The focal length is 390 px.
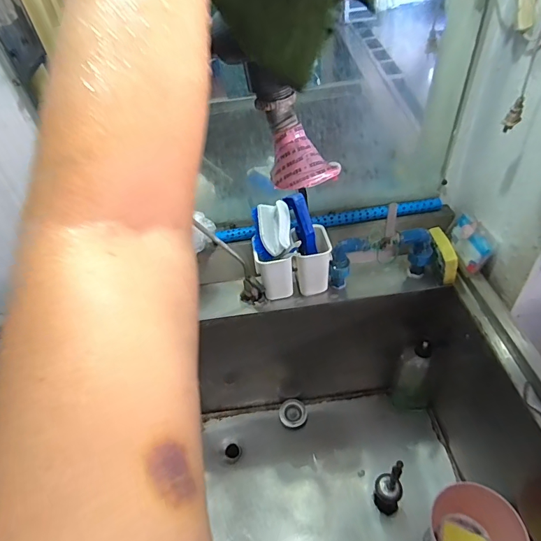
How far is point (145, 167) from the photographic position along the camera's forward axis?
16.2 cm

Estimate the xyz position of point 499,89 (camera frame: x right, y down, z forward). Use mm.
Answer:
(395, -312, 675)

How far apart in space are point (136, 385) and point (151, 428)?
0.014 meters

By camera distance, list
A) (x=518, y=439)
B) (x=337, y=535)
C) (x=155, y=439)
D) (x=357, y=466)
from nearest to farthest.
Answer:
(x=155, y=439) → (x=518, y=439) → (x=337, y=535) → (x=357, y=466)

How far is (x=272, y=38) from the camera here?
0.297 m

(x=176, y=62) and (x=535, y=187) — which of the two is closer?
(x=176, y=62)

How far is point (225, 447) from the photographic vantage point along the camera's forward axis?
3.277 ft

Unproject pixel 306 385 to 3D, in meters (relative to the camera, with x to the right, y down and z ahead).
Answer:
(0.100, 0.319, 1.084)

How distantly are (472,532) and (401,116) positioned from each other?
166.9cm

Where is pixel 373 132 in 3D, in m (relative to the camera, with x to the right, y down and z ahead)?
(0.193, -0.258, 0.731)

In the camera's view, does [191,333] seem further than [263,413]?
No

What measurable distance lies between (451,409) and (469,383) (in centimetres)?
12.2

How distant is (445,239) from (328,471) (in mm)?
608

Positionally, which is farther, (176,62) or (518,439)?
(518,439)

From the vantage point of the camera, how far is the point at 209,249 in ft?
2.707

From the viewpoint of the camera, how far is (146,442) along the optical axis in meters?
0.119

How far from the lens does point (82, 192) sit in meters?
0.149

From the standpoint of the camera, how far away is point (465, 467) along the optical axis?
0.892m

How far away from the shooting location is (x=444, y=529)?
30.33 inches

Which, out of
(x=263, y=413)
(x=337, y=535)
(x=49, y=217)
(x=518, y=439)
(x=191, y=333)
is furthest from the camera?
(x=263, y=413)

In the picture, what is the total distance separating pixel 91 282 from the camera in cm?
13.9

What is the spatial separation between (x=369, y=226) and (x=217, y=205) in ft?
1.036

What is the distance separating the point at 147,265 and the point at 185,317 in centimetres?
2.7
